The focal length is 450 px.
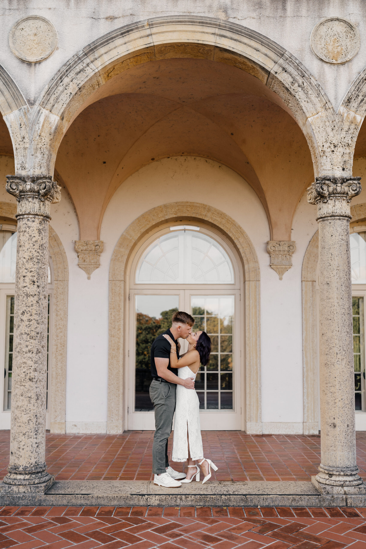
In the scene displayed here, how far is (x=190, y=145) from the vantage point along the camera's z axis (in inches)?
281

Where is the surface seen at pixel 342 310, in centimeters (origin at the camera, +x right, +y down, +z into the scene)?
(152, 34, 433)

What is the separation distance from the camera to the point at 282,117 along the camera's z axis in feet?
20.7

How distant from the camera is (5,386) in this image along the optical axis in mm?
7371

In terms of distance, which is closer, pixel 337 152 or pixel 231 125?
pixel 337 152

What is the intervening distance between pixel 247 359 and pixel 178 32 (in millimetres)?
4573

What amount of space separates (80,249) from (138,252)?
0.99m

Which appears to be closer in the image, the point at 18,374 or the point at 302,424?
the point at 18,374

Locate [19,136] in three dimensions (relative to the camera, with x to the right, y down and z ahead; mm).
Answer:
(-1609, -1356, 4484)

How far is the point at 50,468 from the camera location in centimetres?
500

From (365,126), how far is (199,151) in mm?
2462

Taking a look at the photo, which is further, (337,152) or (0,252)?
(0,252)

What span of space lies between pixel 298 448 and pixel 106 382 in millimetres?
2945

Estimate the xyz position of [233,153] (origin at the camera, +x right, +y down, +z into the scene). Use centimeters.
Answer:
(78, -186, 698)

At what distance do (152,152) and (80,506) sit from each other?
5.07m

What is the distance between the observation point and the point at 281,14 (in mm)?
4609

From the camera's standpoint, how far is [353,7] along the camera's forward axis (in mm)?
4613

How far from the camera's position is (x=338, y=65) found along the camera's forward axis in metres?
4.54

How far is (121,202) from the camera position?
736 cm

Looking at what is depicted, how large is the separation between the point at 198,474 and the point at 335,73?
4.20 metres

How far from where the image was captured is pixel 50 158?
14.9ft
